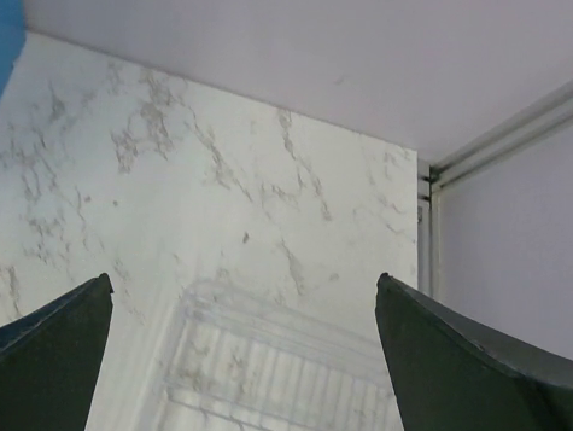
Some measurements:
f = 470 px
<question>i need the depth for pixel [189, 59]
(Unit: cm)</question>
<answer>52.4</answer>
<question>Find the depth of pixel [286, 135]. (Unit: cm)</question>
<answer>58.0</answer>
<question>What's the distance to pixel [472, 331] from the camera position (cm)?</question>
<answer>10.1</answer>
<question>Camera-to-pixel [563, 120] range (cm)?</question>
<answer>52.0</answer>
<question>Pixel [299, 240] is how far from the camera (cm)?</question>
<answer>54.0</answer>
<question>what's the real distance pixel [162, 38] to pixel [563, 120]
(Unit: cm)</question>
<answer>43.4</answer>
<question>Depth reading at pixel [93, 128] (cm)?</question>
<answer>48.5</answer>
